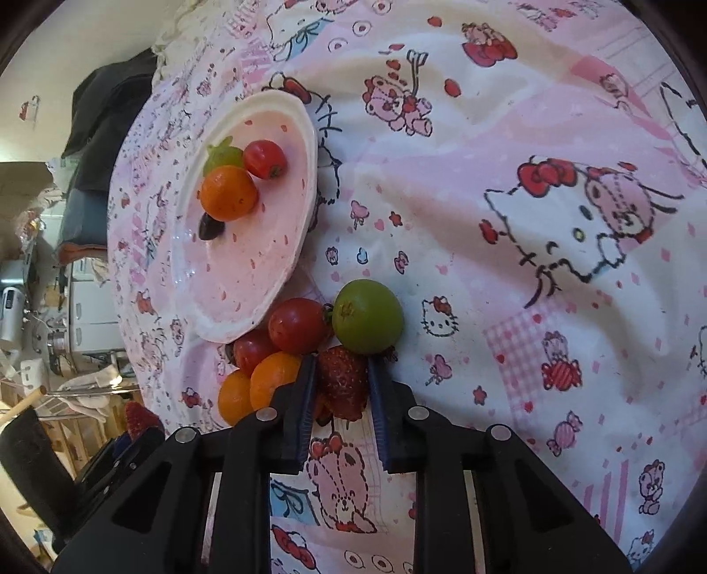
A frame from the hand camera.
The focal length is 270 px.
Comparing how far point <466, 177> and point <321, 471> are from the camera, the nearer is point <466, 177>.
The image puts point <417, 346> at a depth of 0.112 m.
In camera coordinates, point <347, 303> has a depth of 0.113 m.
